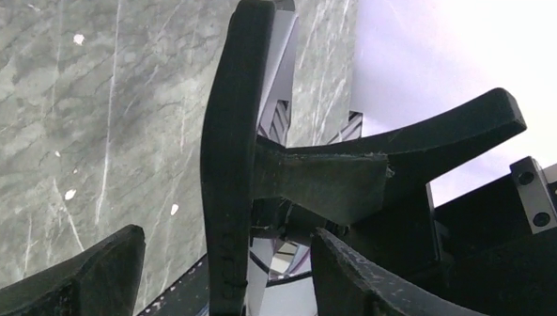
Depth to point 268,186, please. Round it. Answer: about 20 centimeters
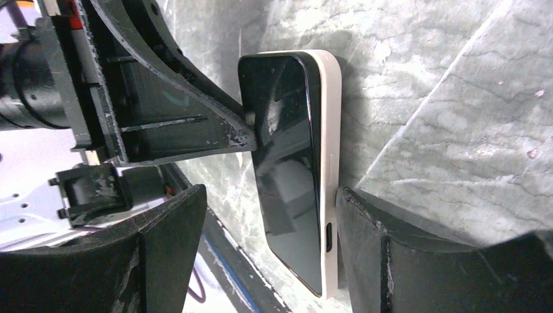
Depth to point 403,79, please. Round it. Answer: about 11 centimeters
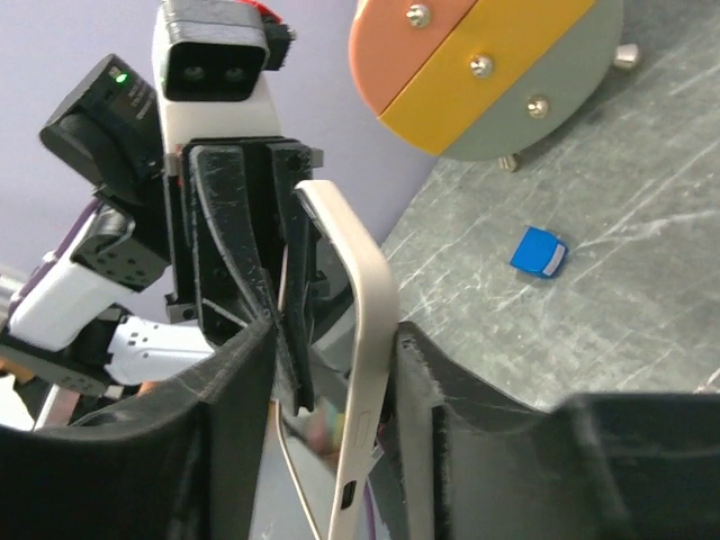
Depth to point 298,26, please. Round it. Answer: about 64 centimeters
